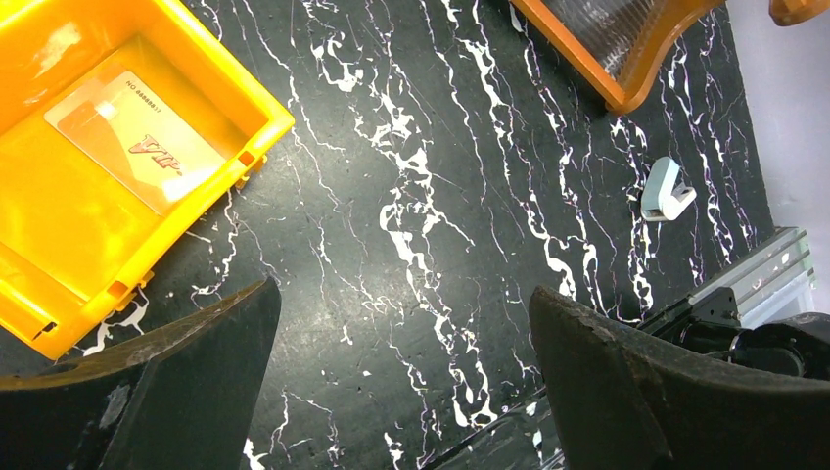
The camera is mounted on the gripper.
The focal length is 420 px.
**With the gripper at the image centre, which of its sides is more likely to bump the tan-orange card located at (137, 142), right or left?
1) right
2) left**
2) left

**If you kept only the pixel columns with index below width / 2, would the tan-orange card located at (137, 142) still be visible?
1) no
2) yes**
2) yes

